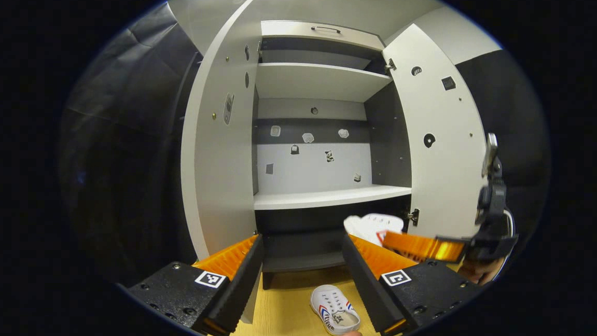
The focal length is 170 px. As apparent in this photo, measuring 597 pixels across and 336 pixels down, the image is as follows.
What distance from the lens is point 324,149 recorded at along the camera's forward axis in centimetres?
67.1

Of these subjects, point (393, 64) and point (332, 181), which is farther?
point (332, 181)

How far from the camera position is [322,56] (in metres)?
0.543

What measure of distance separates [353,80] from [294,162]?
1.398 ft

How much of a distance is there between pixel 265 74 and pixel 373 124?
49.8 centimetres

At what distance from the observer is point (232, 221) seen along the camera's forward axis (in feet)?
0.658

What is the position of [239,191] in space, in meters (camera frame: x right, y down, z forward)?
(-0.096, 0.044, 0.253)

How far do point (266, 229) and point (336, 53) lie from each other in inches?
33.70

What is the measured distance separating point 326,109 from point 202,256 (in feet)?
2.347

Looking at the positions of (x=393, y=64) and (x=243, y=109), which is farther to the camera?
(x=393, y=64)

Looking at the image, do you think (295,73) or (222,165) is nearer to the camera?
(222,165)

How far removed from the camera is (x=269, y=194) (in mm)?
567

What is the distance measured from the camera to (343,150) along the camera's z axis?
686 mm

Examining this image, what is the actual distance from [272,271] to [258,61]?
2.280 ft

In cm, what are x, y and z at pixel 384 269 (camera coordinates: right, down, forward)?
(5.4, 7.4, 7.6)

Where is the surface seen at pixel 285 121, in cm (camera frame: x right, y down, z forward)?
(-5.5, -21.6, 64.5)

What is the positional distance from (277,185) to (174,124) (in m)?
0.630

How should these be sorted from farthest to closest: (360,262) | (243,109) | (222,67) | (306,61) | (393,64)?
(306,61)
(393,64)
(243,109)
(222,67)
(360,262)

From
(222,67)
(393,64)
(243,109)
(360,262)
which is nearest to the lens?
(360,262)

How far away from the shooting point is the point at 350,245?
0.124 m

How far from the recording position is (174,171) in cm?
65.1

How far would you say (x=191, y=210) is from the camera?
11.3cm

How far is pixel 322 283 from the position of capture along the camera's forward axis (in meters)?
0.386
